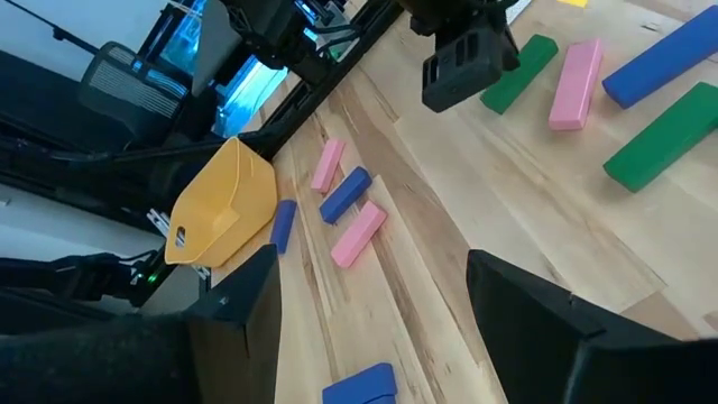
The green block near (x=687, y=122) would end up on which side, left or right, if the picture were turned through 360°? Return JSON.
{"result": "right"}
To push the blue block near (x=689, y=45) off the farther of the photo's left and right edges, which side of it do I poke, right or left? Return JSON.
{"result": "right"}
With pixel x increasing to the right, is the pink block near (x=585, y=54)'s x-coordinate minus the image centre's x negative or positive? Return JSON.
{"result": "positive"}
False or true: the yellow bin near (x=218, y=205) is not larger than the pink block near (x=585, y=54) in real life? Return JSON.
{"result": "false"}
Someone mistakenly called the bigger of these two the smaller one. Which did they call smaller, the yellow bin near (x=218, y=205) or the pink block near (x=585, y=54)? Return JSON.
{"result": "the yellow bin"}
When a scanner sweeps this picture from top to bottom, does it reach the blue block near (x=689, y=45) earlier than the green block near (x=687, y=122)? Return JSON.
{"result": "yes"}
